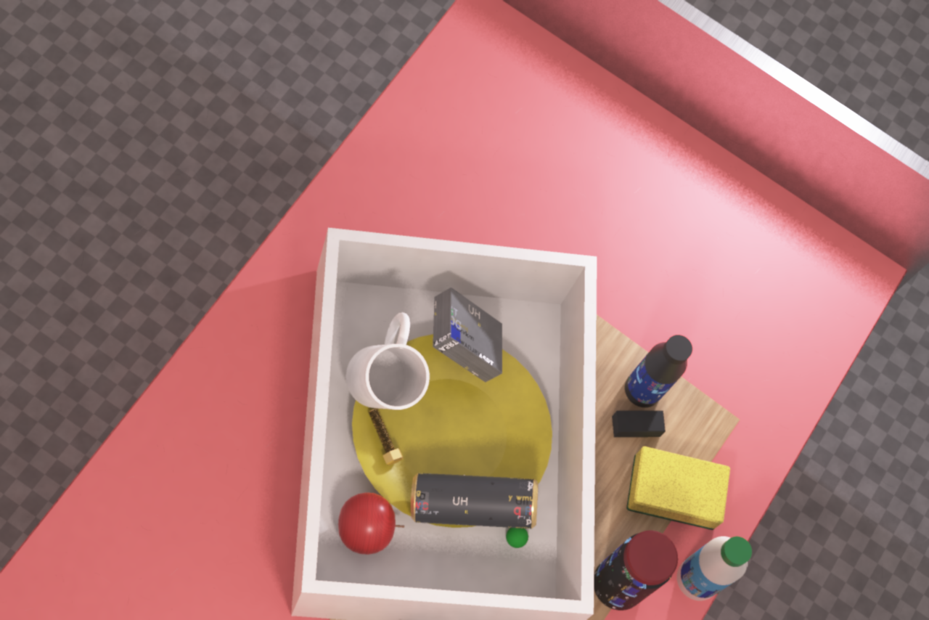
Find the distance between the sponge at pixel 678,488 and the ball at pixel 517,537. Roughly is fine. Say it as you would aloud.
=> nineteen centimetres
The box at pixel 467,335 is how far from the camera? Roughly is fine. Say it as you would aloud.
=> one hundred eighty-seven centimetres
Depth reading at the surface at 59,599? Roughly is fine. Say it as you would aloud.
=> one hundred seventy-eight centimetres
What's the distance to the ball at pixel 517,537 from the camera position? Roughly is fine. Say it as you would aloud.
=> one hundred eighty-seven centimetres
